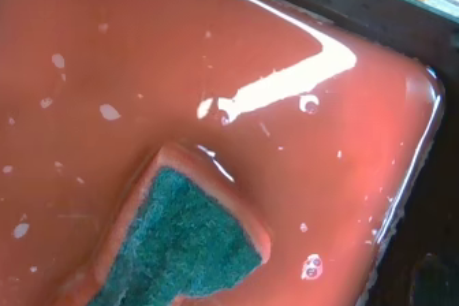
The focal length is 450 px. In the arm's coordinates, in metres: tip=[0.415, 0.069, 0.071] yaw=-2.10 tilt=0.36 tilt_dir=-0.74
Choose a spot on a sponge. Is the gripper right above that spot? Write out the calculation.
Sponge: pixel (186, 245)
Going straight down, the gripper lands at: (183, 209)
Gap right in the image: about 0.001 m
Gap up in the image: about -0.011 m
Image right, in the arm's axes = (cos(yaw), sin(yaw)) = (cos(-2.10), sin(-2.10)) = (-0.505, -0.863)
Image up, in the arm's axes = (-sin(yaw), cos(yaw)) = (0.863, -0.505)
Move = gap right * image right + gap up * image up = 0.001 * (-0.505, -0.863) + (-0.011) * (0.863, -0.505) = (-0.010, 0.005) m
New position = tip + move = (0.415, 0.069) + (-0.010, 0.005) = (0.405, 0.074) m
Length of the move = sqrt((-0.010)^2 + 0.005^2) = 0.011 m
Lined up (within 0.02 m)? 0.011 < 0.02, so yes
